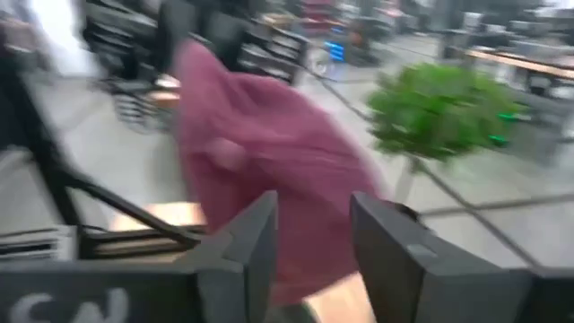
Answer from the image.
[request] How far in the gripper's pointing direction does the maroon hat located at (x=260, y=170) lie beyond the fingertips?
a: 80 millimeters
b: 51 millimeters
[reply] b
[request] fingers to the plant located at (x=439, y=113) how far
a: 377 millimeters
b: 589 millimeters
[reply] a
[request] Lateral offset direction of the maroon hat located at (x=260, y=170) relative to the TCP: left or right?
a: right
b: left
[reply] b
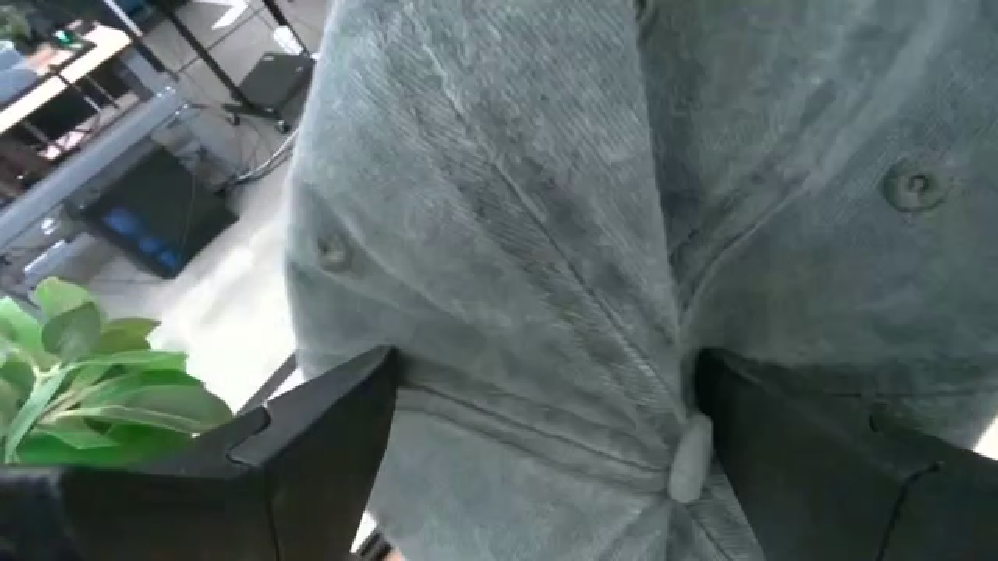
[request] fingers to the top button located at (x=685, y=457) how far
a: 31 millimeters
b: 16 millimeters
c: 64 millimeters
[reply] a
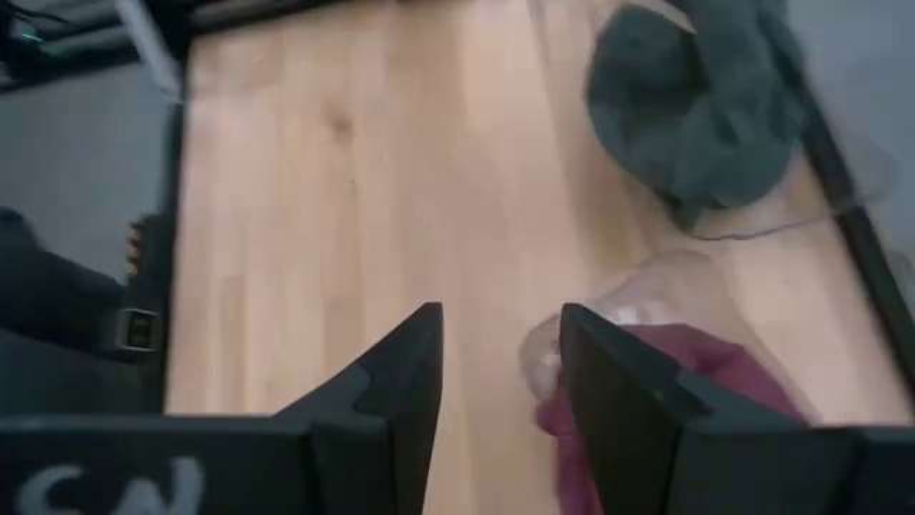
[request] fingers to the maroon hat located at (x=725, y=368) how far
a: 958 millimeters
b: 505 millimeters
c: 266 millimeters
[reply] c
